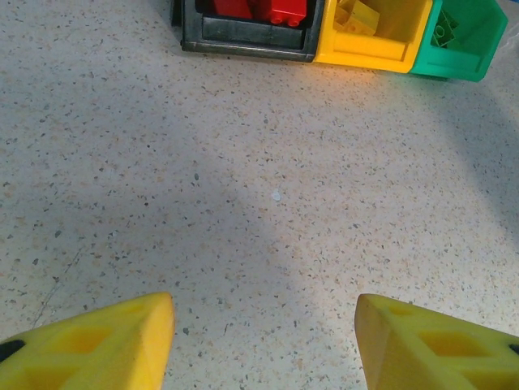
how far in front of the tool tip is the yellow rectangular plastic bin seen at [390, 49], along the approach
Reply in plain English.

283 millimeters or so.

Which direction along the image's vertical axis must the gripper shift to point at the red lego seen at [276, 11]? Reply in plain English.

Nudge it up.

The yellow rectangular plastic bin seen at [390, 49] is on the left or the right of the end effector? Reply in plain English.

Hmm, right.

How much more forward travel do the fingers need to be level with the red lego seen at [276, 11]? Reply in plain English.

I'd say 227 millimeters.

